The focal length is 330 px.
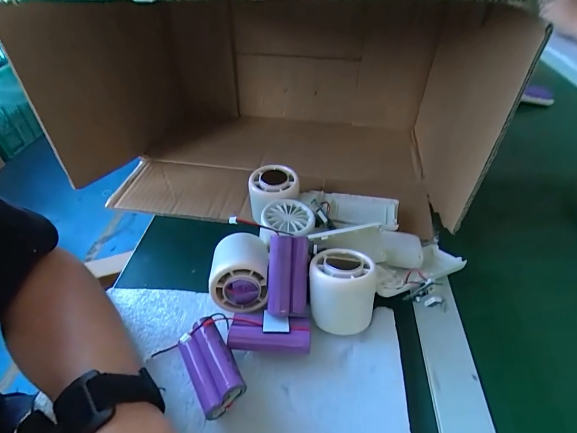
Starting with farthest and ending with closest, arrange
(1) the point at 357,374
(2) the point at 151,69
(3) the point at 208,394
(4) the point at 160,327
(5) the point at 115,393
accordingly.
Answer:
(2) the point at 151,69, (4) the point at 160,327, (1) the point at 357,374, (3) the point at 208,394, (5) the point at 115,393

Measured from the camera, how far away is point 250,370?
0.888 ft

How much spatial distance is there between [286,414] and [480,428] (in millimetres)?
143

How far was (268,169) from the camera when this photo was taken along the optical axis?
0.381 m

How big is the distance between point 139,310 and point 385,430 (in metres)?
0.230

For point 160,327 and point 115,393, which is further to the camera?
point 160,327

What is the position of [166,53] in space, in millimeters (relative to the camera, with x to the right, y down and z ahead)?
(-193, -257, 524)

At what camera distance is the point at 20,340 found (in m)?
0.255

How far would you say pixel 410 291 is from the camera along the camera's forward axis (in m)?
0.302

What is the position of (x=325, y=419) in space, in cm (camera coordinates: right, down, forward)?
(2.7, 14.8, 24.2)

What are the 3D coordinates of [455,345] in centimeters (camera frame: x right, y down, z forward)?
(14.7, 11.3, 29.1)

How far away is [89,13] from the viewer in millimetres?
542

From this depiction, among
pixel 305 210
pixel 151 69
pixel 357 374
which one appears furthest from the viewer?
pixel 151 69

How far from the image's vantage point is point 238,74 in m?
0.557

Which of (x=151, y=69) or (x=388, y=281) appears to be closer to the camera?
(x=388, y=281)

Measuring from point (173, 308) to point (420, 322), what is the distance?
0.737 ft

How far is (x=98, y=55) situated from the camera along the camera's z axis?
600 millimetres

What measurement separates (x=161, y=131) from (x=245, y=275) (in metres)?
0.515

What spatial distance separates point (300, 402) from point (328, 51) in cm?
46.6

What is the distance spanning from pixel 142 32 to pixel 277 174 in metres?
0.353

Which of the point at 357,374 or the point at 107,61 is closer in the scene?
the point at 357,374

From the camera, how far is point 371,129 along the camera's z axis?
0.577m

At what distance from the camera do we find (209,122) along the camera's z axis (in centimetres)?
63.2
